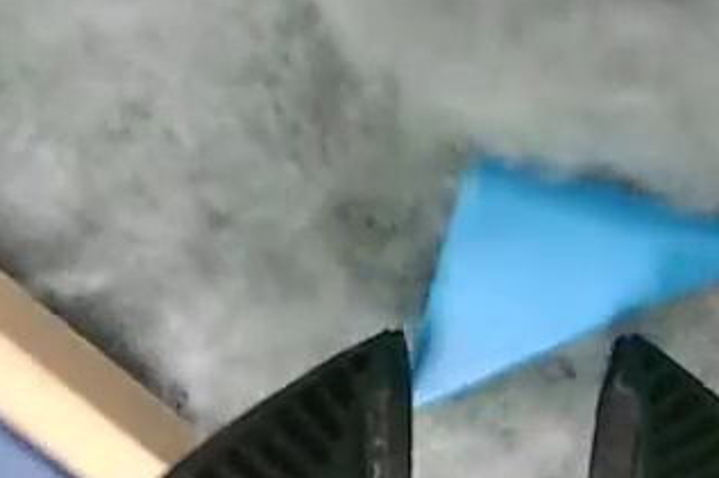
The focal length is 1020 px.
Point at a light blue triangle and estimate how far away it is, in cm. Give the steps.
Pixel: (572, 266)
Endpoints: (523, 166), (593, 328)
Apparent size = sqrt((593 - 523)^2 + (328 - 166)^2) = 176 px
Real size ≈ 2.0 cm
Depth = focal length * real size / apparent size = 1020 * 2.0 / 176 = 11.6 cm
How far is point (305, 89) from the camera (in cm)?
11.4
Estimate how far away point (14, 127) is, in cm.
11.7
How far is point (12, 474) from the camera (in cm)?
12.7
